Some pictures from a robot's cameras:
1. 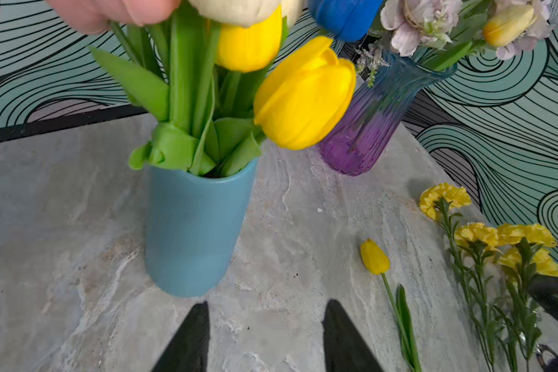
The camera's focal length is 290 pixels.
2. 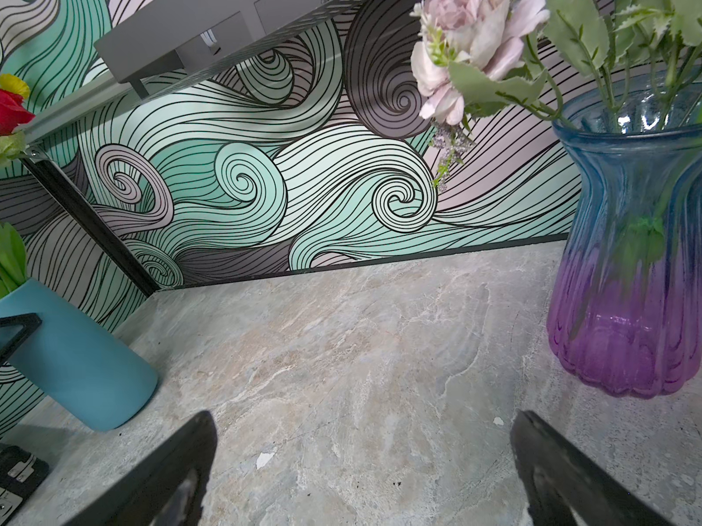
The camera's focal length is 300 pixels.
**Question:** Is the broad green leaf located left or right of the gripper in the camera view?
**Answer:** right

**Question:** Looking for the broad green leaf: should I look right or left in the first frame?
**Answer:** left

